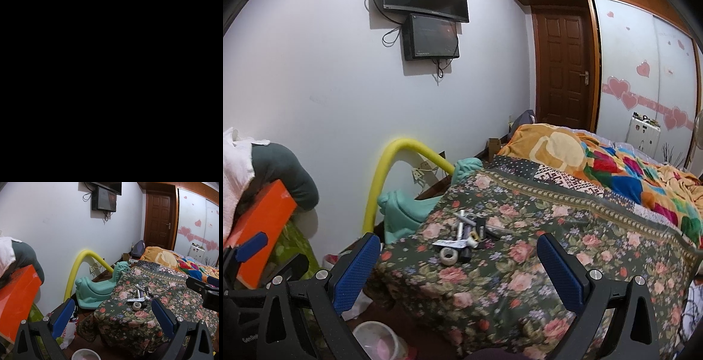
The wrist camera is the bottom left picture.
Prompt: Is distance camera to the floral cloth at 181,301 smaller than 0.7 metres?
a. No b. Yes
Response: b

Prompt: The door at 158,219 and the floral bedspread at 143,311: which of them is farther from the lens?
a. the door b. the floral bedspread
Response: a

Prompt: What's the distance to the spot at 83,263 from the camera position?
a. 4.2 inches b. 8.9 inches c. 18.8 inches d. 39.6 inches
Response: d

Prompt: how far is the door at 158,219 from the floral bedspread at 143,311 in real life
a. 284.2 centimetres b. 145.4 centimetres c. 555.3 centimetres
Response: a

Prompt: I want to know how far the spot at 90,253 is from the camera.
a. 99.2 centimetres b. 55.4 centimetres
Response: a

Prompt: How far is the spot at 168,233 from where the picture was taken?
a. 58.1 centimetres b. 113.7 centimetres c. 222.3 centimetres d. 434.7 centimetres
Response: c

